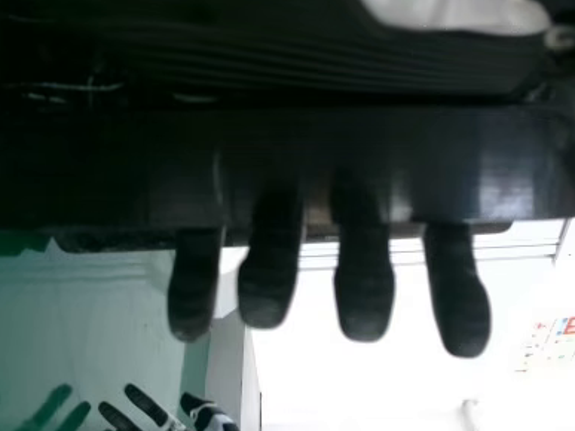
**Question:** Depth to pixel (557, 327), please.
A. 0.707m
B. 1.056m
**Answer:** B.

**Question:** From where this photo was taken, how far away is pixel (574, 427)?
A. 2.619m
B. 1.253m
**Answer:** B.

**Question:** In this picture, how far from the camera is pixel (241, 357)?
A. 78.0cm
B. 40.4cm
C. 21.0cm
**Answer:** A.

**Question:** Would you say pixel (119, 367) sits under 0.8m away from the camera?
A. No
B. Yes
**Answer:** B.

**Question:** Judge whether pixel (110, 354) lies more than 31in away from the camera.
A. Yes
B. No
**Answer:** B.

